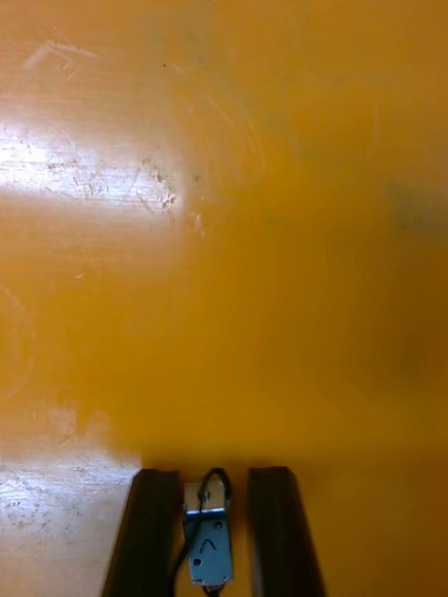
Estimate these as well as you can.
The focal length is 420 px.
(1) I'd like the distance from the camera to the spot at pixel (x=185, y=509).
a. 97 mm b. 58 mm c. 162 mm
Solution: a
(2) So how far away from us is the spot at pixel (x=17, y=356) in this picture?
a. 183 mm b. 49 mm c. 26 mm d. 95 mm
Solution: d
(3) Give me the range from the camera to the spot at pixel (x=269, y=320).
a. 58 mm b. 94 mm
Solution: b
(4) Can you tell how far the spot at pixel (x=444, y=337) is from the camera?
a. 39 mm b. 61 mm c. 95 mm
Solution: c
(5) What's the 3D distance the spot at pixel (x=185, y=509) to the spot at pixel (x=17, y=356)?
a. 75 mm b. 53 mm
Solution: b
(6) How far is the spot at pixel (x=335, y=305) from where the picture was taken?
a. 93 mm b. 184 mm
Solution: a
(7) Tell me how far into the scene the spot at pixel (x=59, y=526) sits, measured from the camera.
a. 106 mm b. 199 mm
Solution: a
